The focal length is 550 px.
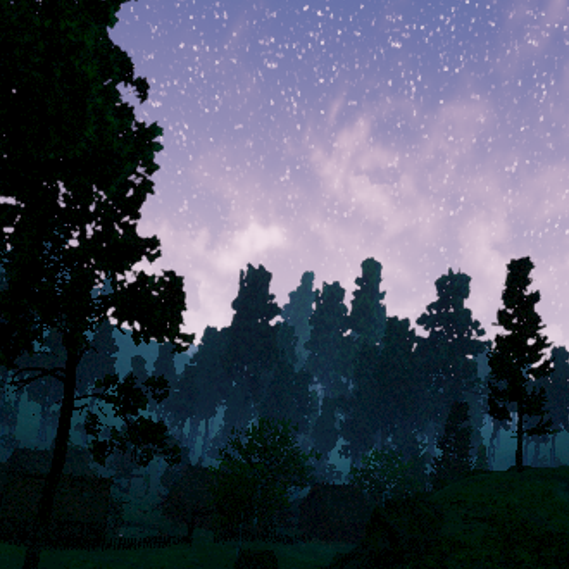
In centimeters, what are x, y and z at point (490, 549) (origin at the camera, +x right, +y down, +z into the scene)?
(1011, 1299, 2592)

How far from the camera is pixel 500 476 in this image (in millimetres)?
39057

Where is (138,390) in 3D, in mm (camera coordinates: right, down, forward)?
(-7205, 5260, 26633)

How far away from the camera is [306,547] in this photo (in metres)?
72.5

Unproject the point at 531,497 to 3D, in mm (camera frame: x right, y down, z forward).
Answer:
(16451, 14187, 35617)

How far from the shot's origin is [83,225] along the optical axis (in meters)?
23.8

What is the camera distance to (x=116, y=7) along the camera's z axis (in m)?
17.5

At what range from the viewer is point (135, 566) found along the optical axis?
50.8m

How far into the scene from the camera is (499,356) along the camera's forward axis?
1673 inches

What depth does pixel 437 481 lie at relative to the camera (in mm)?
44541

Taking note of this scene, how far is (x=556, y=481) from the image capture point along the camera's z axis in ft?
124

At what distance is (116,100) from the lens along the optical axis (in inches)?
895
